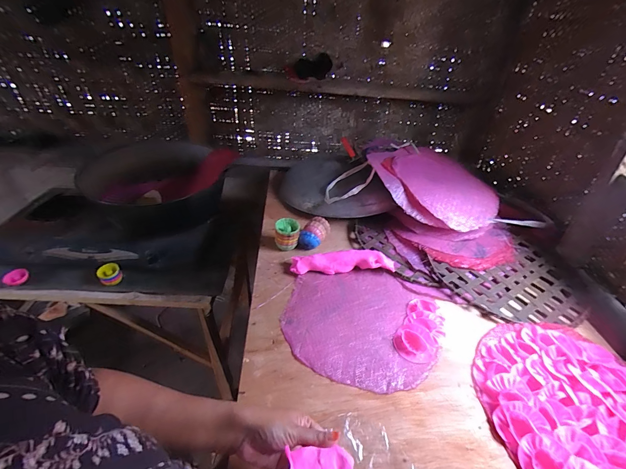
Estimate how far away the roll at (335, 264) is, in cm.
73.5
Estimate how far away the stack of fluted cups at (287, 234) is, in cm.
79.2
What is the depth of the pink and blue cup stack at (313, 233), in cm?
80.9
